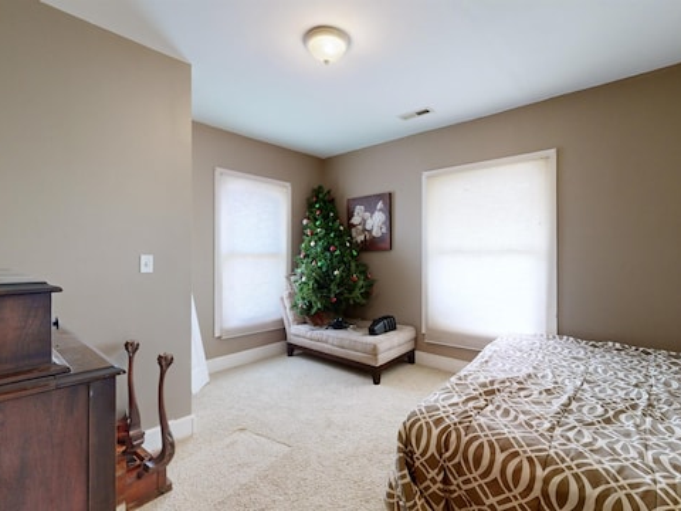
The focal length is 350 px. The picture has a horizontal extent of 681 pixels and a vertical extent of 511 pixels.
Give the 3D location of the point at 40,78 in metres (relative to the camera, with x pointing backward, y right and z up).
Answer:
(-1.91, -1.53, 0.91)

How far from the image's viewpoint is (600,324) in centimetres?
266

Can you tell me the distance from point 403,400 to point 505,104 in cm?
266

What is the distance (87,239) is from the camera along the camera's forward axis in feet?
6.76

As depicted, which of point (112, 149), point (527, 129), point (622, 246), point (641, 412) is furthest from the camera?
point (527, 129)

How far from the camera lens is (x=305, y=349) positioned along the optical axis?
3.91m

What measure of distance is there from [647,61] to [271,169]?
136 inches

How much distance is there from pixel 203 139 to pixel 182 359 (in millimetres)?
2198

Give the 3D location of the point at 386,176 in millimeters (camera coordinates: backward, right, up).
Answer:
(-4058, 544, 906)

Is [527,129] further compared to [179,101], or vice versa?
[527,129]

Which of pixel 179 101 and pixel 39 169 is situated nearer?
pixel 39 169

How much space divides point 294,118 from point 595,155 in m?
2.60

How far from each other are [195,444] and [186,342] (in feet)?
2.09

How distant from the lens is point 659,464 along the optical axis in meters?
1.09

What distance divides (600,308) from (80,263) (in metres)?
3.54

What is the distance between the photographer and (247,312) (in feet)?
13.0

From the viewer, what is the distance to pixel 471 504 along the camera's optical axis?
1267 millimetres

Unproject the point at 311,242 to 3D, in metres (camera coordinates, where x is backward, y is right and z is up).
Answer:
(-4.09, -0.32, 0.15)

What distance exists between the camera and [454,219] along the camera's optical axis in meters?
3.50

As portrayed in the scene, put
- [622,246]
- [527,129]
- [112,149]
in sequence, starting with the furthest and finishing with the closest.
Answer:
[527,129] → [622,246] → [112,149]

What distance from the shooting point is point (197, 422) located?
8.47 ft

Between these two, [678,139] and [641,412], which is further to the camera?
[678,139]

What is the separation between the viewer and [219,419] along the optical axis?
2.61 meters
